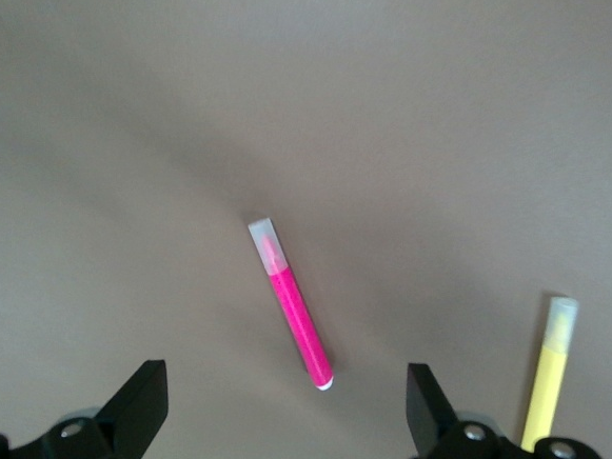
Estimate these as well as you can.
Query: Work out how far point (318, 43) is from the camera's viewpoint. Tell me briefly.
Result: Roughly 23.0 cm.
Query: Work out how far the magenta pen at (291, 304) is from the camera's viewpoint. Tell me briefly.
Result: Roughly 26.8 cm.
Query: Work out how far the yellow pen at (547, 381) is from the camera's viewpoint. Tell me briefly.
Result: Roughly 27.0 cm.
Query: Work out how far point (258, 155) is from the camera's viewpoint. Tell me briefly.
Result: Roughly 25.4 cm.
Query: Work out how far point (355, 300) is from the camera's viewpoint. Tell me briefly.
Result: Roughly 27.6 cm.
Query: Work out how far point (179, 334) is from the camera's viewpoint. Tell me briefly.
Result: Roughly 30.2 cm.
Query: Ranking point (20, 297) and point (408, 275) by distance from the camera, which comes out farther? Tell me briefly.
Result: point (20, 297)
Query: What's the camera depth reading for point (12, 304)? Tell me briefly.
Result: Point (12, 304) sits about 31.2 cm away.
